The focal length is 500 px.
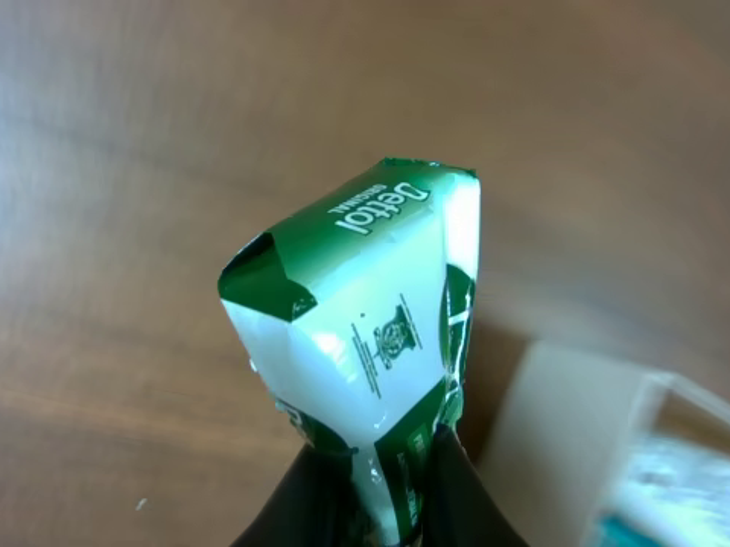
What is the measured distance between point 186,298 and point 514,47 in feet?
0.88

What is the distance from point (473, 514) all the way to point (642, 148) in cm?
38.6

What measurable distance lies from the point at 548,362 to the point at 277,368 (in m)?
0.29

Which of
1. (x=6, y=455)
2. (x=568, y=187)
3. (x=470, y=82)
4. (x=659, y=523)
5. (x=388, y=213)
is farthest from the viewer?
(x=568, y=187)

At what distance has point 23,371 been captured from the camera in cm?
25.3

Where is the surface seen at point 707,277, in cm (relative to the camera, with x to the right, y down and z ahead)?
(28.3, 0.3, 39.3)

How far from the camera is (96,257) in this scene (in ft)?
0.85

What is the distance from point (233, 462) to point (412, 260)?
25.0 centimetres

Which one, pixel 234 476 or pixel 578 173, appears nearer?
pixel 234 476

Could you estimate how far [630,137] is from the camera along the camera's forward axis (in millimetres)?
363

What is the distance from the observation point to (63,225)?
0.839 ft

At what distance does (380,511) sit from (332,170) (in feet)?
0.79

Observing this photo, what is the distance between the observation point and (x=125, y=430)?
26.8cm

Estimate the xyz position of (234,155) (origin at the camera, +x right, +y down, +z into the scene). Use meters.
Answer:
(-0.073, -0.066, 0.280)

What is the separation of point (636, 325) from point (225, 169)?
318 mm

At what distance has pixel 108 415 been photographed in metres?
0.27

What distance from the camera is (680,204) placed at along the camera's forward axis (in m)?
0.38

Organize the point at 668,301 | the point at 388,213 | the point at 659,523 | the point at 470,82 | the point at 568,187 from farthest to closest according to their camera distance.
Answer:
1. the point at 668,301
2. the point at 568,187
3. the point at 470,82
4. the point at 659,523
5. the point at 388,213

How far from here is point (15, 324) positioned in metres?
0.25

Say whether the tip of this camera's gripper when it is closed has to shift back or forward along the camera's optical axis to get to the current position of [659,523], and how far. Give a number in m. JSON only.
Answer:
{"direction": "forward", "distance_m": 0.132}

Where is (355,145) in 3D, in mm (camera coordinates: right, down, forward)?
(-6, -78, 300)

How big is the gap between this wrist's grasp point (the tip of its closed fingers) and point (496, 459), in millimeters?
259

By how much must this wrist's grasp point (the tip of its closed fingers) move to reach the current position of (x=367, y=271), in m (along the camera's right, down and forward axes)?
(-0.003, -0.034, -0.025)

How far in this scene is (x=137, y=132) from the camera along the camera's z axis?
26.5 cm

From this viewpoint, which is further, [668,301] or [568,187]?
[668,301]

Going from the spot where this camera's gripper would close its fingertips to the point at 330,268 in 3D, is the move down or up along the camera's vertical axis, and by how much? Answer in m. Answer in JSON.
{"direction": "up", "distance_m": 0.035}
